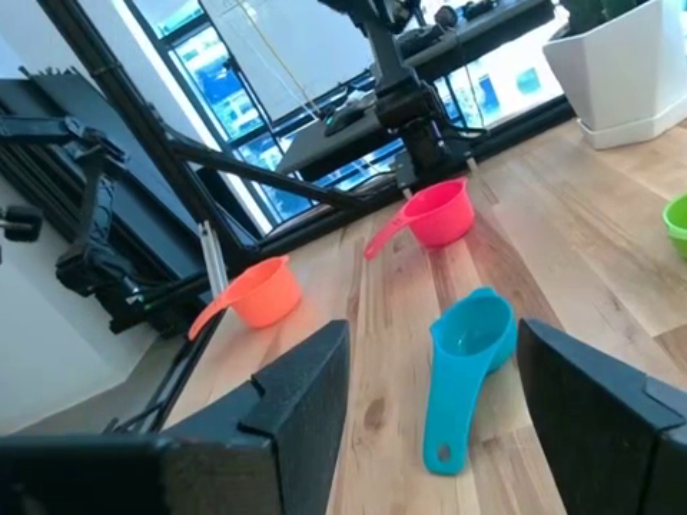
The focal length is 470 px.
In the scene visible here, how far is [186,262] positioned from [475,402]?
2.731 m

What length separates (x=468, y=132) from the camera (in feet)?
2.485

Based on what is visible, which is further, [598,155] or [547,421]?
[598,155]

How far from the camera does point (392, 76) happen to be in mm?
653

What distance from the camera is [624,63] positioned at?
0.450 meters

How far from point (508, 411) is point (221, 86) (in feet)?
11.598

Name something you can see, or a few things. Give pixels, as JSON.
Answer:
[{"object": "teal cup", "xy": [470, 344]}]

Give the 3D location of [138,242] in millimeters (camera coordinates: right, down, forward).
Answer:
(-1093, -81, 2632)

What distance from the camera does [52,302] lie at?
2824 millimetres

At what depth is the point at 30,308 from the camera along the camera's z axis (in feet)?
9.213

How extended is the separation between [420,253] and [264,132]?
10.493 feet

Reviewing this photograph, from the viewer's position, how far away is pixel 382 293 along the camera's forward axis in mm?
503

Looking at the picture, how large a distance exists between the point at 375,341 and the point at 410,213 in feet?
0.594

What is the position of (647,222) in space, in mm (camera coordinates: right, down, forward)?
(259, -30, 368)

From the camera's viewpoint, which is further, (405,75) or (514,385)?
(405,75)

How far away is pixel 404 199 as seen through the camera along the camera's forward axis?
726 millimetres

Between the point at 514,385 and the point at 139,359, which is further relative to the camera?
the point at 139,359

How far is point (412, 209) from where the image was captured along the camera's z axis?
1.815ft
